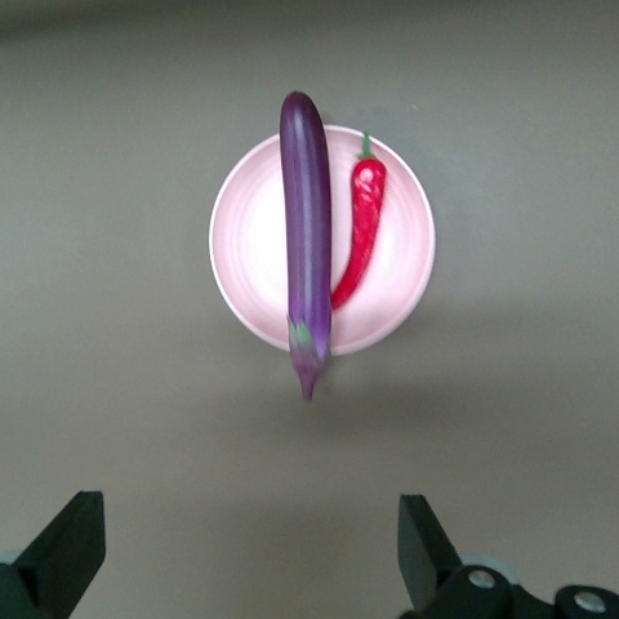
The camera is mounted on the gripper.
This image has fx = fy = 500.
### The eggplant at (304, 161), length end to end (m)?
0.233

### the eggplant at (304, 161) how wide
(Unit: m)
0.035

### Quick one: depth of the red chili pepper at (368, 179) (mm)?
419

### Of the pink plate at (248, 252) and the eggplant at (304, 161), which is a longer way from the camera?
pink plate

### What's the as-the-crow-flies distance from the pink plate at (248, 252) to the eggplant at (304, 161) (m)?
0.109

